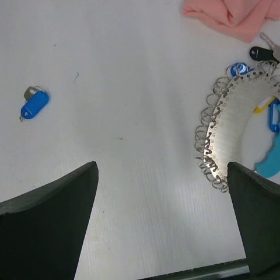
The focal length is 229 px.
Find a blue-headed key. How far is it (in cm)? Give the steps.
Location: (34, 104)
Edge pixels: (32, 118), (38, 86)
Apparent size = sqrt((38 - 32)^2 + (118 - 86)^2) = 33 px
Actual size ≈ 4.7 cm
Depth = focal length * actual size / apparent size = 229 * 4.7 / 33 = 32.6 cm
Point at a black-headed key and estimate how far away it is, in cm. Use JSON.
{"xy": [264, 54], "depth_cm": 33.3}
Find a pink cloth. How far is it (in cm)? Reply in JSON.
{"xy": [235, 14], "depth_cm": 29.6}
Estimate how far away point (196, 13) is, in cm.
31.9
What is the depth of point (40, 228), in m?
0.081
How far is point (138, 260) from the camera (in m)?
0.327
